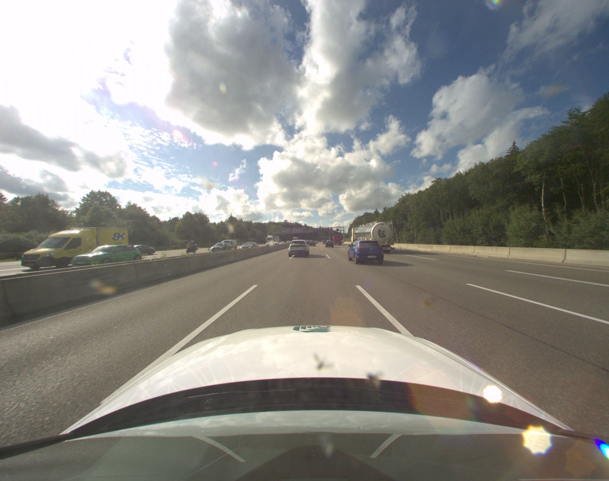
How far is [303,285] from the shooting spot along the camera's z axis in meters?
7.68

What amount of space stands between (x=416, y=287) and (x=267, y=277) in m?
5.70

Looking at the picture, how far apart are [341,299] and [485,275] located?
23.4ft

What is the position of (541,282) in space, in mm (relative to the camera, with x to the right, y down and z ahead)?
(7810, 1427, 7647)

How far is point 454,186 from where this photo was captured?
56.0 m

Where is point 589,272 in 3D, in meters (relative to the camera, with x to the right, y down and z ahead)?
(11.64, 1.38, 9.46)

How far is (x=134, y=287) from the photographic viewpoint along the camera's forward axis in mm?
7813

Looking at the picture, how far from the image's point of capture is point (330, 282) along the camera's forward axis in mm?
8248

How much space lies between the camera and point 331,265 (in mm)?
14136

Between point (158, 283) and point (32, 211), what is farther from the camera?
point (32, 211)

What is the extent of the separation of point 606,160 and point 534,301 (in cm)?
4797

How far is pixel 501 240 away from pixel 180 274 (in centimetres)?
4910

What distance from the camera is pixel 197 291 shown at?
706 centimetres

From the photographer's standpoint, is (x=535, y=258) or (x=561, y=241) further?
(x=561, y=241)

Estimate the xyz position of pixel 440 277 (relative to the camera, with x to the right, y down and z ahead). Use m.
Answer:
(5.23, 1.48, 9.02)

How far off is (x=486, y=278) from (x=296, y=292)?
7166mm

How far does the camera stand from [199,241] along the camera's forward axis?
6890 cm

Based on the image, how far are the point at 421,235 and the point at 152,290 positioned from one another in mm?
64276

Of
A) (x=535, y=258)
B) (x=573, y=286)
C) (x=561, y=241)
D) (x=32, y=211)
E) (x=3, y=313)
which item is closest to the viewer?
(x=3, y=313)

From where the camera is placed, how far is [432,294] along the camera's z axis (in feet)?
20.4

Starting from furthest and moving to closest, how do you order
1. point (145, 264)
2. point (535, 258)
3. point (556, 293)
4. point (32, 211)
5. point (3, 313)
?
1. point (32, 211)
2. point (535, 258)
3. point (145, 264)
4. point (556, 293)
5. point (3, 313)

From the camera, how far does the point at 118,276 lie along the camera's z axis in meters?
7.61

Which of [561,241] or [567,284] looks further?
[561,241]
